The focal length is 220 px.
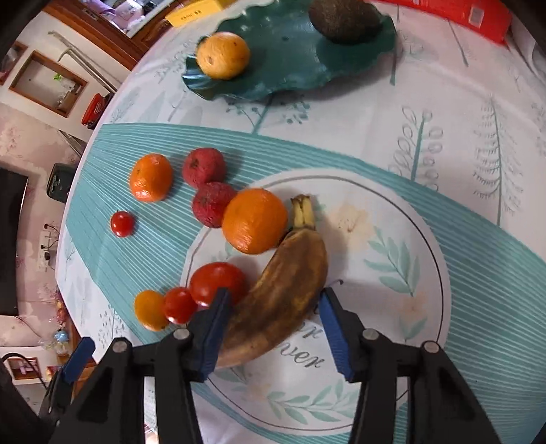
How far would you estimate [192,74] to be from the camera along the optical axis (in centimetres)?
19.2

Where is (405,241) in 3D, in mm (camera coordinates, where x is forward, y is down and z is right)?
(118, 11, 83)

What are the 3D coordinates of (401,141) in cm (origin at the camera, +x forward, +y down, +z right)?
(13.0, -6.0, 9.3)

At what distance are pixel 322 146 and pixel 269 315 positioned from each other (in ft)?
0.388

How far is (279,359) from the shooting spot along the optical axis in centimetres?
12.7

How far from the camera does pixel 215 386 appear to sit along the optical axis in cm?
13.7

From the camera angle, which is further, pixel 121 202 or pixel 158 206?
pixel 121 202

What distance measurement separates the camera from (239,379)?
0.133m

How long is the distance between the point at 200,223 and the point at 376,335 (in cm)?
14.8

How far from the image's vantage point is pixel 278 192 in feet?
0.500

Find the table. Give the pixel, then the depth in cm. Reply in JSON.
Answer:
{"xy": [399, 108], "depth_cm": 13.4}

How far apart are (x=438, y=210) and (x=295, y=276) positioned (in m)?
0.105

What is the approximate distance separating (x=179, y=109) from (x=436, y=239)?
0.923 ft

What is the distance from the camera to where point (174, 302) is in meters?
0.139

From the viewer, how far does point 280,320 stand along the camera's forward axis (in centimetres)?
10.3

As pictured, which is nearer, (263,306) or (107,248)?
(263,306)

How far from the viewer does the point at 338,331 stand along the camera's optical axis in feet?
0.254

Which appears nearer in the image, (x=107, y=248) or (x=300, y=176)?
(x=300, y=176)
